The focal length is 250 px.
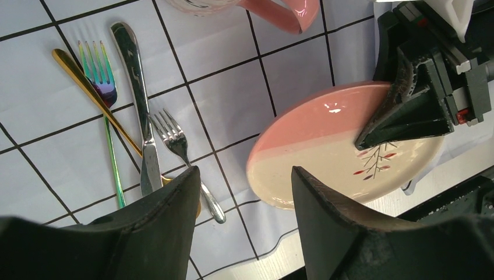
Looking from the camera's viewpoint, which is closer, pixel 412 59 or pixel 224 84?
pixel 412 59

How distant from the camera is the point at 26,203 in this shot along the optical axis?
0.246 meters

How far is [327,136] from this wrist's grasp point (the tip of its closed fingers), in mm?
125

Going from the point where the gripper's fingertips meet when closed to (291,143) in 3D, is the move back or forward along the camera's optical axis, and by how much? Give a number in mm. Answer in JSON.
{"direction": "forward", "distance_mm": 95}

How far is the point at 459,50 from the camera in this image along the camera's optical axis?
153mm

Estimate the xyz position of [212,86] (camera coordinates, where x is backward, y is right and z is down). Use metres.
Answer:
(-0.262, -0.037, -0.057)

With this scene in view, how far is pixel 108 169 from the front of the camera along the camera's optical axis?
259 millimetres

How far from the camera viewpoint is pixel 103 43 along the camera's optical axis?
0.722ft

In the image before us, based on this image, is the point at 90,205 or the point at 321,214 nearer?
the point at 321,214

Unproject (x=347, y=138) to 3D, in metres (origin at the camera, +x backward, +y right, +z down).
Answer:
(-0.249, 0.100, -0.002)

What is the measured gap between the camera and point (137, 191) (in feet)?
0.905

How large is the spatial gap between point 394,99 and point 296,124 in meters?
0.081

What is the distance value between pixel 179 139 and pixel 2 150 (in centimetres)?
15.5

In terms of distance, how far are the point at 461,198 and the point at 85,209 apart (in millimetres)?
610

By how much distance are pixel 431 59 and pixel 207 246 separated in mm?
309

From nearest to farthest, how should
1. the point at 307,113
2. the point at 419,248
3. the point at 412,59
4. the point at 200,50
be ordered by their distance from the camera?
the point at 419,248 → the point at 412,59 → the point at 307,113 → the point at 200,50

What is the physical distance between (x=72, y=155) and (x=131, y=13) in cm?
14.7

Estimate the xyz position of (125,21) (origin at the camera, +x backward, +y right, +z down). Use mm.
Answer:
(-220, -109, -105)

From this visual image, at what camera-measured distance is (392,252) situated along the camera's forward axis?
0.049 meters

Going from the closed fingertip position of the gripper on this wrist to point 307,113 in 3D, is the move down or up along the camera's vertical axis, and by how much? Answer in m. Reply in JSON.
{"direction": "up", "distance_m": 0.042}

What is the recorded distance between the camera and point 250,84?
274mm

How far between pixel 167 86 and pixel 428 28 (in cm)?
22.0

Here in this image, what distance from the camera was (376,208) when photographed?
40.9 cm

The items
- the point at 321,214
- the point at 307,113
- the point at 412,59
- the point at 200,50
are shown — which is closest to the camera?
the point at 321,214

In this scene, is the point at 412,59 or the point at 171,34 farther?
the point at 171,34

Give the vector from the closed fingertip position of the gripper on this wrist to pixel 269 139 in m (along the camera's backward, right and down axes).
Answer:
(-0.088, 0.022, -0.019)

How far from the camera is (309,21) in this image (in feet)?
0.558
